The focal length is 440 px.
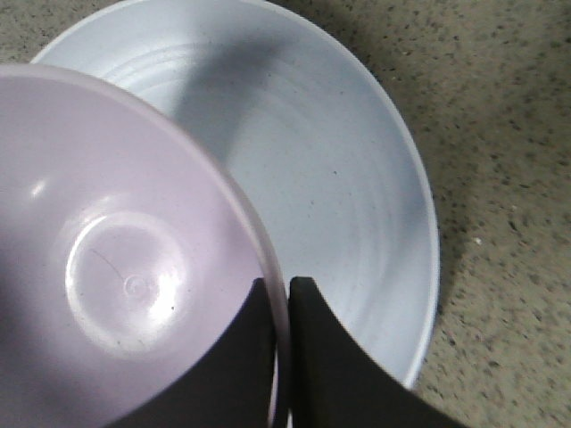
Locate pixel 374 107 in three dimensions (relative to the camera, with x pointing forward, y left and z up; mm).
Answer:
(170, -34, 35)

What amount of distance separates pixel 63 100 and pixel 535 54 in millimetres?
173

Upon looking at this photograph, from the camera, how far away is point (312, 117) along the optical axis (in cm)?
18.9

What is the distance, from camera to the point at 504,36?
0.594 ft

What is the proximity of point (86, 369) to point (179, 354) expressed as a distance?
3.4 cm

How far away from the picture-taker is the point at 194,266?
154 millimetres

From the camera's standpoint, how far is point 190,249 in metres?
0.15

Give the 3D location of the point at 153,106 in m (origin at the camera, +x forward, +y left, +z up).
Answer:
(0.203, 0.060, 0.043)

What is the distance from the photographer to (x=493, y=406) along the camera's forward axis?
0.17 m

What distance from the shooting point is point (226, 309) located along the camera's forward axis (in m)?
0.14

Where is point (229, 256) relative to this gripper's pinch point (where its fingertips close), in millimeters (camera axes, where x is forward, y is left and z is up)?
(22, 18, 12)

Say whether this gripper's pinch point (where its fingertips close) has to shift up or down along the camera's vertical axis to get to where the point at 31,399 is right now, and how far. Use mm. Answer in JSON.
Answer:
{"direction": "down", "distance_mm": 36}

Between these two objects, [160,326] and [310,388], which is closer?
[310,388]

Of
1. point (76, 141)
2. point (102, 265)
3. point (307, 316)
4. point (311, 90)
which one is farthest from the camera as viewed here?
point (311, 90)

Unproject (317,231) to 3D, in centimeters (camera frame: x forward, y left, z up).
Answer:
(18.9, -1.4, -1.4)

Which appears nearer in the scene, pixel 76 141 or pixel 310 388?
pixel 310 388

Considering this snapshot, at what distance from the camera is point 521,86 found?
0.585 feet

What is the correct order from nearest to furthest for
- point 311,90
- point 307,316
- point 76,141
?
point 307,316 → point 76,141 → point 311,90

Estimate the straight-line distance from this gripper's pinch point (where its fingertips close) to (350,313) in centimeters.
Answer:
6.8

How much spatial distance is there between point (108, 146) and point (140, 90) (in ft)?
0.26

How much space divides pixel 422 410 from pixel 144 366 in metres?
0.12

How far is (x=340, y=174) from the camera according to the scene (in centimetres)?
18.6

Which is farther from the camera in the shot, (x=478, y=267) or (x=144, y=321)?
(x=478, y=267)

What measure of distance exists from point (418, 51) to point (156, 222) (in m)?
0.13

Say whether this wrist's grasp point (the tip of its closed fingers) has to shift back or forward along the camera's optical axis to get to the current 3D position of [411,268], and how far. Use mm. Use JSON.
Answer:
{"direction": "forward", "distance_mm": 43}

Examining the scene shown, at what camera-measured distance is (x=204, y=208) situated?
141mm

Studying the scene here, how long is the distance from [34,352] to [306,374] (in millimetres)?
122
